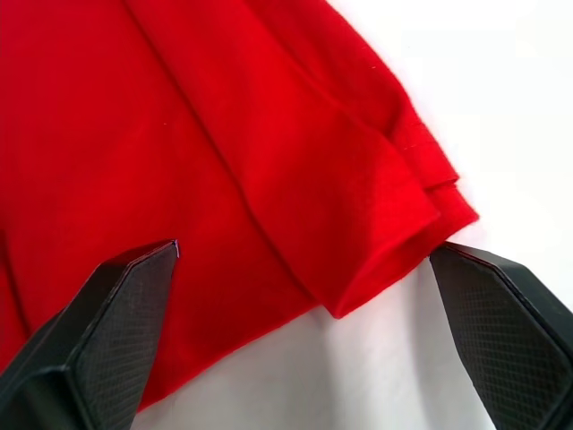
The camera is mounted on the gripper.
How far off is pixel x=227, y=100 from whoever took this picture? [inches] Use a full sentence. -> The range from the camera to pixel x=227, y=100 is 4.6 in.
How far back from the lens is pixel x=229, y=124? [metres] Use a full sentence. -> The range from the camera to pixel x=229, y=124 is 0.113 m.
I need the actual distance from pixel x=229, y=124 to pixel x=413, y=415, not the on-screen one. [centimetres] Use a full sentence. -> The actual distance between pixel x=229, y=124 and pixel x=413, y=415 is close to 10.0 cm.
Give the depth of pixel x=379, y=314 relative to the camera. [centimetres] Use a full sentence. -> Pixel x=379, y=314 lies at roughly 10.1 cm from the camera.
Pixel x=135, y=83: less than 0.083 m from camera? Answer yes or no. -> No.
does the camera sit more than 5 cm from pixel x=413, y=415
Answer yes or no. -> Yes.
